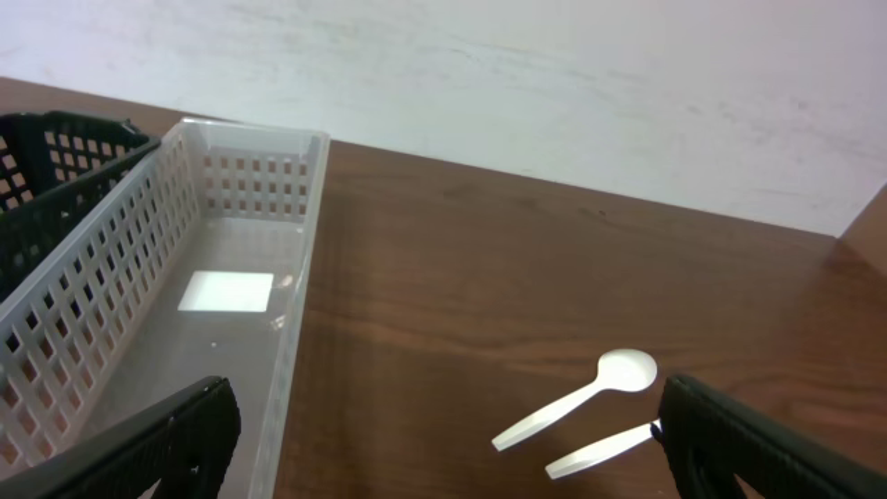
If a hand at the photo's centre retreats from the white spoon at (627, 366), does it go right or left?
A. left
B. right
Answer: A
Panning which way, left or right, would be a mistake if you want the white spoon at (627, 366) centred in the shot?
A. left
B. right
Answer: A
